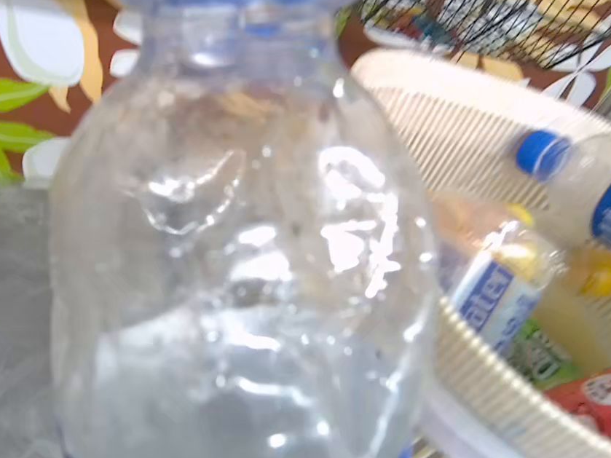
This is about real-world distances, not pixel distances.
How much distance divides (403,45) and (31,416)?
0.547 m

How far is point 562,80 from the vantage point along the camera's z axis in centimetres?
77.8

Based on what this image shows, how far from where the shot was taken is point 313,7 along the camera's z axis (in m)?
0.063

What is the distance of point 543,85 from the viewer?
76.8 cm

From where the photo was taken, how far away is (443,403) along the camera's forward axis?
173 mm

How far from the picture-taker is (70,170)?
6.2 centimetres

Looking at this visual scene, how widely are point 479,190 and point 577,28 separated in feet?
1.463

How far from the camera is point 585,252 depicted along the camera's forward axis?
346mm

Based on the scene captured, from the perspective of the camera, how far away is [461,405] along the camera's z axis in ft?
0.553

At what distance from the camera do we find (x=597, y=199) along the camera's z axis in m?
0.325

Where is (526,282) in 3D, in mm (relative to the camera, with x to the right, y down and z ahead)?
(96, 23, 234)

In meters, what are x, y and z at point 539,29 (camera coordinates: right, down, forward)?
(0.297, -0.241, 0.687)

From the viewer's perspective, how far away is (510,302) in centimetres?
23.1

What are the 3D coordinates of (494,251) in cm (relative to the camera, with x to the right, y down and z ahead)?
(8.3, 1.0, 23.6)

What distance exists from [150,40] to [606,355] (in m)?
0.385

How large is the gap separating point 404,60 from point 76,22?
32.9 centimetres

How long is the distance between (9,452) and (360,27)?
1.727ft
